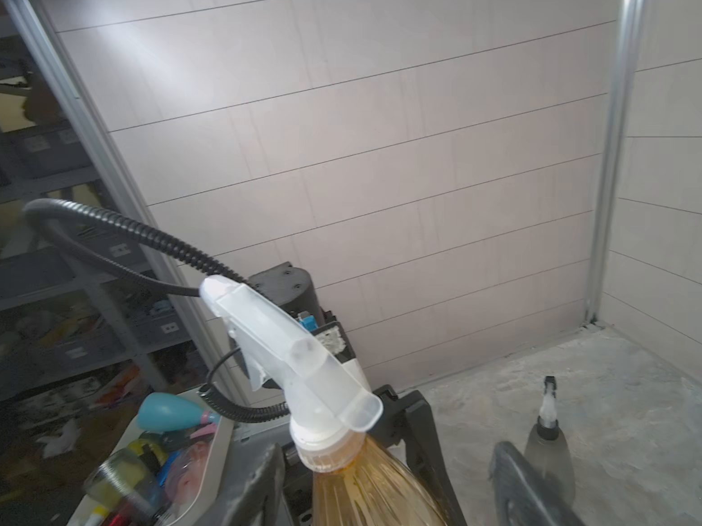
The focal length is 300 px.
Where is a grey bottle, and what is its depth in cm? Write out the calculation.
Position in the image: (548, 455)
Endpoints: (525, 447), (566, 439)
Size in pixels = sqrt((566 - 525)**2 + (447 - 439)**2) = 42 px
Actual size ~ 6.5 cm
Depth = focal length * actual size / size in pixels = 300 * 6.5 / 42 = 46.4 cm
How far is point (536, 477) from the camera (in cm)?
7.7
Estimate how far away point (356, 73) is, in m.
0.573
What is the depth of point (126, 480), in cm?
59.3
